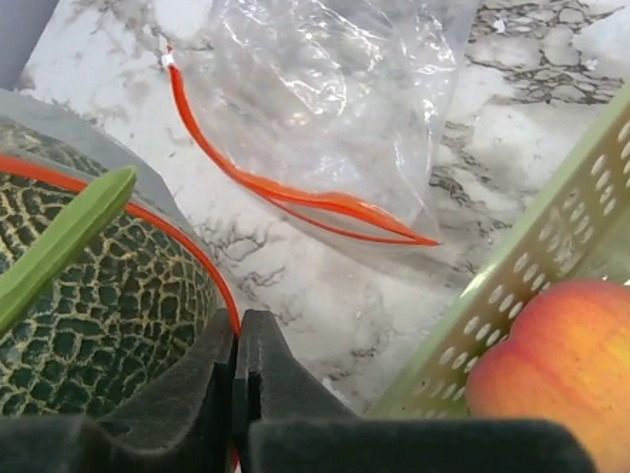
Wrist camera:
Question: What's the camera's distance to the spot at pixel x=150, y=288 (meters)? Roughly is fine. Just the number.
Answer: 0.13

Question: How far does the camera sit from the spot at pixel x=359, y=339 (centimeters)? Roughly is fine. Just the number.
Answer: 31

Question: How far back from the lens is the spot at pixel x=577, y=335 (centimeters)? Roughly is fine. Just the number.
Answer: 20

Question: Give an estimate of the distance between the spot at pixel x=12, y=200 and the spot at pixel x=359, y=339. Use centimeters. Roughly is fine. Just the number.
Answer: 23

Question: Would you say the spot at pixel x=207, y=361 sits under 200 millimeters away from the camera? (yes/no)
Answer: Yes.

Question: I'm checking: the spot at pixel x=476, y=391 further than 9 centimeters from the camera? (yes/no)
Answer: Yes.

